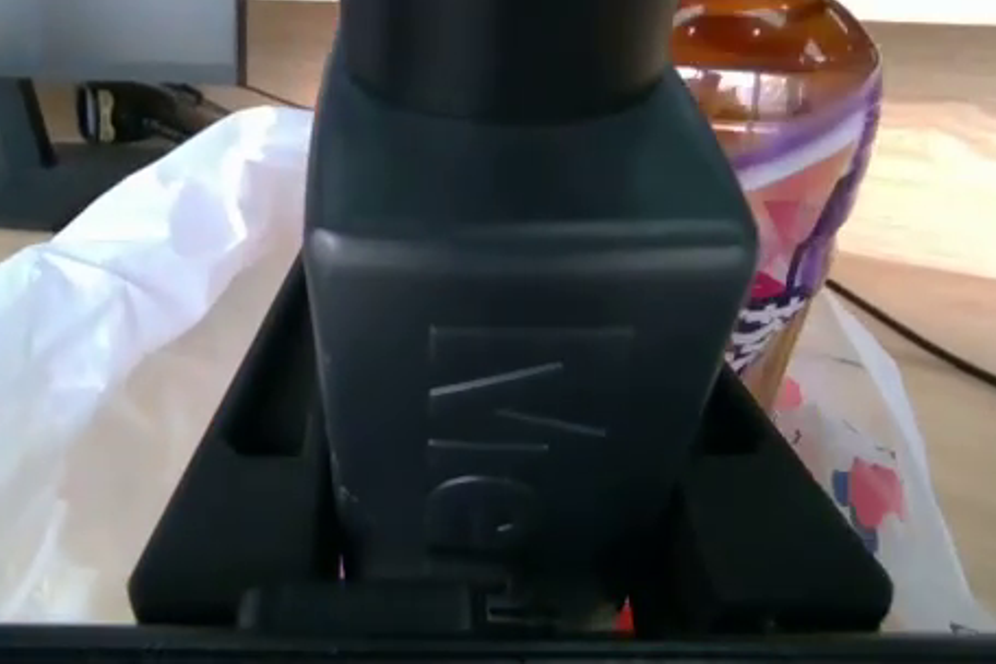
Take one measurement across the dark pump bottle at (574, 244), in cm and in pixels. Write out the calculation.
Actual size: about 3.4 cm
Edge pixels: (306, 244), (754, 244)
Apparent size = 754 - 306 = 448 px
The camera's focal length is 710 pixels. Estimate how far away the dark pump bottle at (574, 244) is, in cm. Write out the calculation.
Distance from the camera = focal length * actual size / apparent size = 710 * 3.4 / 448 = 5.4 cm
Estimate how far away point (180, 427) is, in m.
0.235
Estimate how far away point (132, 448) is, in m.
0.216
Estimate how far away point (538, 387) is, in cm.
6.0
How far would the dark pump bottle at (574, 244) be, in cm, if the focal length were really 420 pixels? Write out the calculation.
Distance from the camera = focal length * actual size / apparent size = 420 * 3.4 / 448 = 3.2 cm
